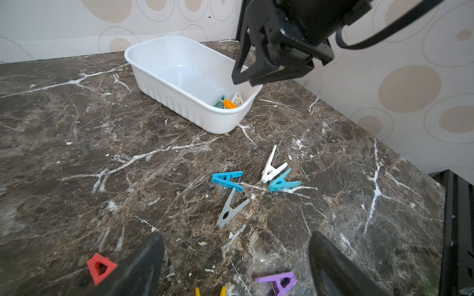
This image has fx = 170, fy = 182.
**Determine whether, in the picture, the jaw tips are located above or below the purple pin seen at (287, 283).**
above

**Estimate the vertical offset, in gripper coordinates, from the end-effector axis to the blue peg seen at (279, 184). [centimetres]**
down: 8

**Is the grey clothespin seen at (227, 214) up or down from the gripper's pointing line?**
down

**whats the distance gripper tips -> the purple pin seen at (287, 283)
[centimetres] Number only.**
15

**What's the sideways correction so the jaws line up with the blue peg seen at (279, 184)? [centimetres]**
right: 7

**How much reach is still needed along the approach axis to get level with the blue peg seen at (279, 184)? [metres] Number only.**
0.14

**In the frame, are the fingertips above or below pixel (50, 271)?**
above

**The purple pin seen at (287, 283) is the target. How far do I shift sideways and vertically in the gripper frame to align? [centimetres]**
right: 6, down: 13

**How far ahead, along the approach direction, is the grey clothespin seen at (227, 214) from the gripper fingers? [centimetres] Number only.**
10

